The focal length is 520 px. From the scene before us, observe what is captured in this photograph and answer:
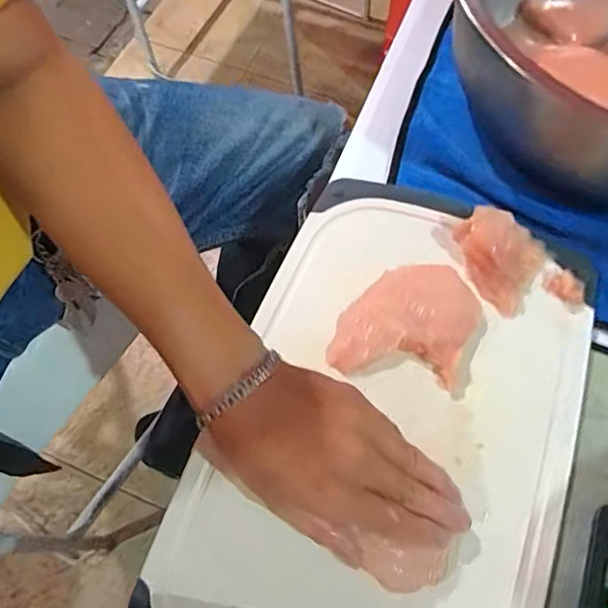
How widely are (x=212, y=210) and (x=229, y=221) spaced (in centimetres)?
2.3

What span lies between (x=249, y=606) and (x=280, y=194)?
13.60 inches

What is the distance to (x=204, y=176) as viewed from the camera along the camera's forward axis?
464mm

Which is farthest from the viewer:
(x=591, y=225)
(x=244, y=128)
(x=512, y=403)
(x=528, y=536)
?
(x=244, y=128)

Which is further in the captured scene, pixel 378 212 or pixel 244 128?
pixel 244 128

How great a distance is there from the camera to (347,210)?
0.42 m

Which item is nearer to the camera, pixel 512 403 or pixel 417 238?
pixel 512 403

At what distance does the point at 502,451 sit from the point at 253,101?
37.7cm

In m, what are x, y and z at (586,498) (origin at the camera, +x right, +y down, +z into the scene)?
(0.184, 0.127, 0.337)

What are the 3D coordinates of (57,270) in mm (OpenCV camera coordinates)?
(-189, -26, 397)

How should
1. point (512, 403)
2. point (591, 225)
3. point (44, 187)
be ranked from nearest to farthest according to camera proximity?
point (44, 187), point (512, 403), point (591, 225)

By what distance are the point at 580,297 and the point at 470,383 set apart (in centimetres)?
11.1

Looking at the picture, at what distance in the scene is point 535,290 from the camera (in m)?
0.39

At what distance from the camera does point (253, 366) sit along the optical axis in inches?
11.86

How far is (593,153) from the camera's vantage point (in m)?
0.42

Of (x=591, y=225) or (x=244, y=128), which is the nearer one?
(x=591, y=225)

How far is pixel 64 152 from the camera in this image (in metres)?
0.28

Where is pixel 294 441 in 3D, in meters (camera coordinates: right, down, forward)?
(-0.005, 0.075, 0.283)

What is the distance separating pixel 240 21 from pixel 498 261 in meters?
1.15

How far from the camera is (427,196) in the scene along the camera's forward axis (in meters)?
0.43

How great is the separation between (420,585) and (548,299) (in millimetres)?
222

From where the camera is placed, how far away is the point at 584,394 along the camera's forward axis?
1.212 ft

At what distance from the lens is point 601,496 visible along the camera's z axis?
13.30 inches
